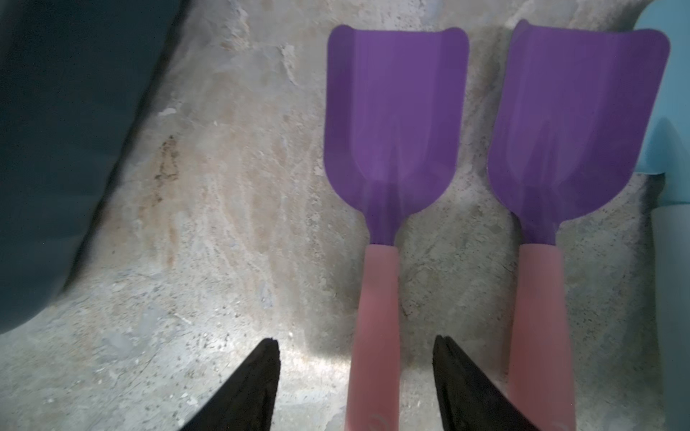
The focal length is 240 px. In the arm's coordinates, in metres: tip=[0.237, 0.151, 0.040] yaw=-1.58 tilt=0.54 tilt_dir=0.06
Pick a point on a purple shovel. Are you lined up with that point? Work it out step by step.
Purple shovel: pixel (580, 86)
Where the gripper would land: (352, 336)
Gap right in the image ~ 0.115 m
Gap up in the image ~ 0.115 m
Image right, in the arm's axes = (cos(yaw), sin(yaw)) = (cos(-1.58), sin(-1.58)) = (-0.009, -1.000)
Image up, in the arm's axes = (-sin(yaw), cos(yaw)) = (1.000, -0.009)
Move = gap right * image right + gap up * image up = 0.115 * (-0.009, -1.000) + 0.115 * (1.000, -0.009) = (0.114, -0.116) m
Goal = tip + move = (0.237, 0.151) + (0.114, -0.116) = (0.351, 0.035) m
Length of the move = sqrt(0.114**2 + (-0.116)**2) = 0.163 m
Lined up (within 0.02 m)? 0.163 >= 0.02, so no
